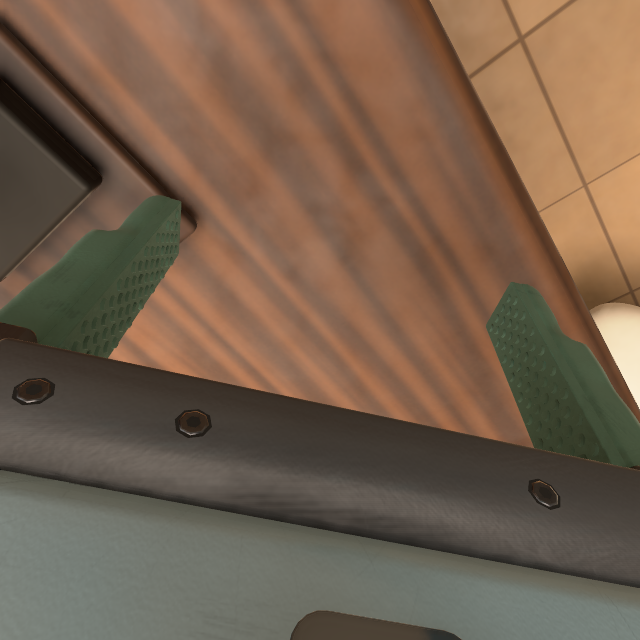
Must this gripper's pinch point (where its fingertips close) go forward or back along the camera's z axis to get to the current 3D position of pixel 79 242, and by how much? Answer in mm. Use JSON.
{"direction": "back", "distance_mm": 43}

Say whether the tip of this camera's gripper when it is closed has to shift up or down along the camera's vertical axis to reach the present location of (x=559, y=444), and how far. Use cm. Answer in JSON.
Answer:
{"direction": "down", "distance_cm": 4.8}

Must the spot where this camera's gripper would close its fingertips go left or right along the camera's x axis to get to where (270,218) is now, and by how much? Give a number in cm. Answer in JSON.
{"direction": "left", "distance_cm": 3.2}

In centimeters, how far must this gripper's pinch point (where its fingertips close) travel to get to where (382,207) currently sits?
6.8

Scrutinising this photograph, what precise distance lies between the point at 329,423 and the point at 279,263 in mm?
169

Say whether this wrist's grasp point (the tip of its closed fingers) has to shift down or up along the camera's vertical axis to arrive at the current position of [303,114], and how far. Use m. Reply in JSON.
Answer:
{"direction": "up", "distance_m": 0.067}

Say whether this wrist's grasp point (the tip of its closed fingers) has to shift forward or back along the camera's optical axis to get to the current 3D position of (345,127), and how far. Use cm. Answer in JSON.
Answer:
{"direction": "forward", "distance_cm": 3.5}

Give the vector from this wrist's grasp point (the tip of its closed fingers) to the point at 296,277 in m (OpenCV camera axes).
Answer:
(-0.020, -0.004, 0.079)

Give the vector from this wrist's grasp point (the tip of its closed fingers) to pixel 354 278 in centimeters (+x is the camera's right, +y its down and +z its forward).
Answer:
(1.0, -0.4, 7.8)

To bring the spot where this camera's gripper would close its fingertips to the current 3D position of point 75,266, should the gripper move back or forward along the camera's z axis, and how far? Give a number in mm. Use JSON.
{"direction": "back", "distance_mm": 51}

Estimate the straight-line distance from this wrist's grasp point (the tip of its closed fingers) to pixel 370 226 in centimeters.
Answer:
6.8

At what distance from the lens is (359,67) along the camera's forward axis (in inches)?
6.82

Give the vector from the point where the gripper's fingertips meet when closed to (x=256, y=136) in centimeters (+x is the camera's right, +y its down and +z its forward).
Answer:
(-3.5, -6.0, 3.9)

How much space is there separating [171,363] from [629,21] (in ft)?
3.069

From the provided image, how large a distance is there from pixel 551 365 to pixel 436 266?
11.2 centimetres

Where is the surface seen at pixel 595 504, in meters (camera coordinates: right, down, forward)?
(0.040, 0.027, 0.064)

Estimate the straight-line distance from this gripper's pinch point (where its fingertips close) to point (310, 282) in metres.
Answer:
0.082

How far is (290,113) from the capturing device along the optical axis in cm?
18.4

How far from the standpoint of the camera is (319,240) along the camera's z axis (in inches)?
8.58

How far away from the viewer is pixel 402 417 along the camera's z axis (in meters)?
0.291
